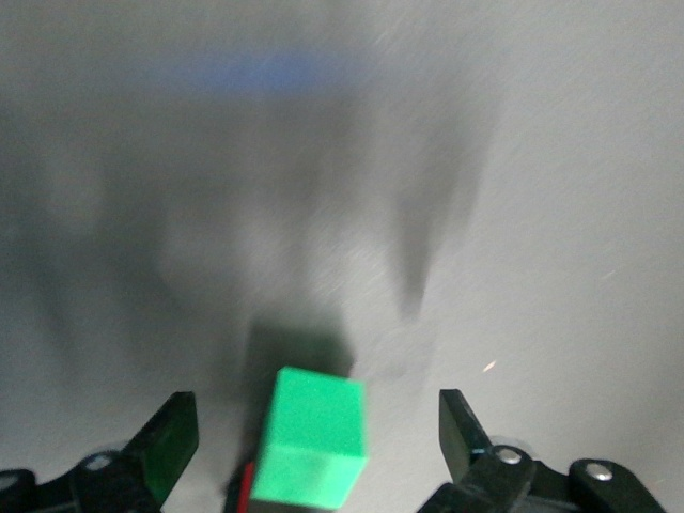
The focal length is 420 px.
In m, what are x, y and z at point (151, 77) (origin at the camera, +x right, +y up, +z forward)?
(-0.054, 0.051, 0.114)

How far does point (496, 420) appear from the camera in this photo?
8.02 inches

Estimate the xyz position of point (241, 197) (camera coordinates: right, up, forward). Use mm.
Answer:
(-34, 21, 134)

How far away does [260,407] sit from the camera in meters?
0.184

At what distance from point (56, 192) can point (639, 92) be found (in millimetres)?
185

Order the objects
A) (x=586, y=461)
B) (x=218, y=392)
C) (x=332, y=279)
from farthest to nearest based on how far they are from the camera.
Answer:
(x=218, y=392), (x=332, y=279), (x=586, y=461)

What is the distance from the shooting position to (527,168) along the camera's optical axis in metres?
0.138

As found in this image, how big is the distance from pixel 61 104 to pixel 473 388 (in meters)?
0.189

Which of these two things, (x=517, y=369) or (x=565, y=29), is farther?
(x=517, y=369)

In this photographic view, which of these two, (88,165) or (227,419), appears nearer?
(88,165)

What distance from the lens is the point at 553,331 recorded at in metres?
0.177

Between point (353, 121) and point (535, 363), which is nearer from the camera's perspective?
point (353, 121)

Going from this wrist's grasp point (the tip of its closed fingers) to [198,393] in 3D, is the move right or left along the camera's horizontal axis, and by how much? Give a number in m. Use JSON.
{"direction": "left", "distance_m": 0.053}

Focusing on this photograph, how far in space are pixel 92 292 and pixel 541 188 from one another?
16.2cm

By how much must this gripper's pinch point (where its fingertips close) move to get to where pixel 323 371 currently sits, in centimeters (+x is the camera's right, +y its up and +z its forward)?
(0.1, 1.5, 1.2)

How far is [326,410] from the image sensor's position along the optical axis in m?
0.151

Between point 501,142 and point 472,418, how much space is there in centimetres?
8.7

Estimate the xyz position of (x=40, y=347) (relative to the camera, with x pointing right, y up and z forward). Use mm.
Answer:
(-117, -33, 157)

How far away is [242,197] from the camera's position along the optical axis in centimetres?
13.4

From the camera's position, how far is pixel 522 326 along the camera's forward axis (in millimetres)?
174

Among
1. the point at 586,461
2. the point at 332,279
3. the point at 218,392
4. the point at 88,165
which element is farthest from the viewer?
the point at 218,392

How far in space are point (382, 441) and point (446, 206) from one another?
0.412 feet

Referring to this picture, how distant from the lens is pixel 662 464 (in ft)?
0.767

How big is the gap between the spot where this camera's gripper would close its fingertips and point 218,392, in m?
0.047

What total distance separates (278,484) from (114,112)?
0.131 meters

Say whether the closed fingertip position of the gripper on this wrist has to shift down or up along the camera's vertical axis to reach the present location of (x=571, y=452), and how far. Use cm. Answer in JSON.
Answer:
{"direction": "down", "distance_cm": 4.2}

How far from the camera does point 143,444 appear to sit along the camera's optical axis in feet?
0.384
